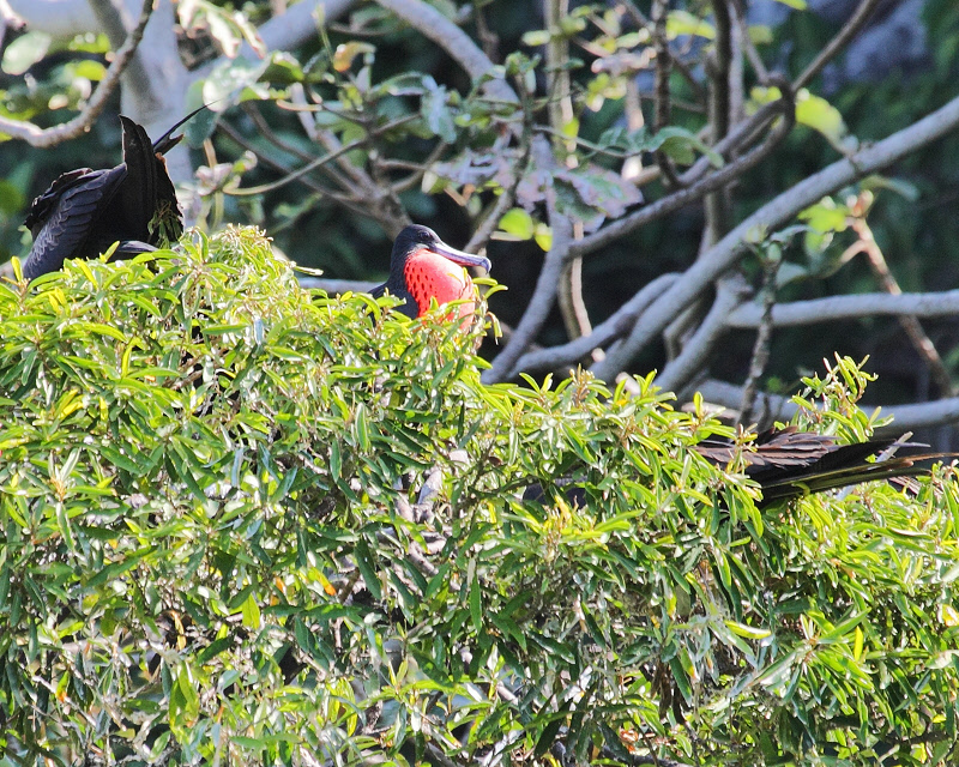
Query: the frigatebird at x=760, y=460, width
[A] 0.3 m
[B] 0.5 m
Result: [A] 0.3 m
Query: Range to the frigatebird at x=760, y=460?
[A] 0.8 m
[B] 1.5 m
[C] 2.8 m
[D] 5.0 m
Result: [C] 2.8 m
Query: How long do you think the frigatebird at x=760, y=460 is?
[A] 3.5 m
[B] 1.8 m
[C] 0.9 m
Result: [C] 0.9 m
